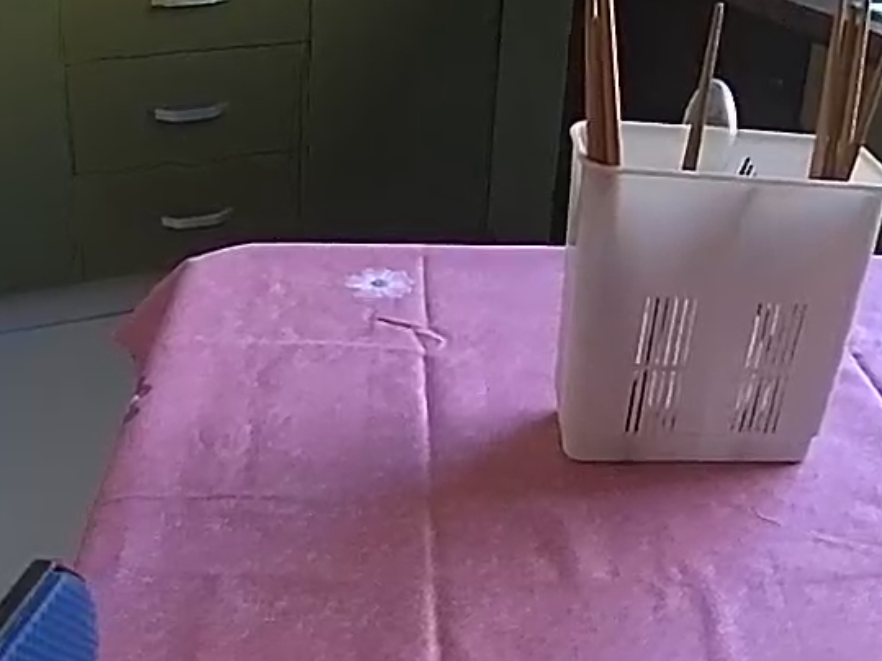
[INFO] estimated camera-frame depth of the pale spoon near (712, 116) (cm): 47.2
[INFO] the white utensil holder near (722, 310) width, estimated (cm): 13.9
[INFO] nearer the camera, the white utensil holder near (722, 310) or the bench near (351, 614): bench
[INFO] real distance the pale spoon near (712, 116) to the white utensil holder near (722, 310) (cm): 9.4
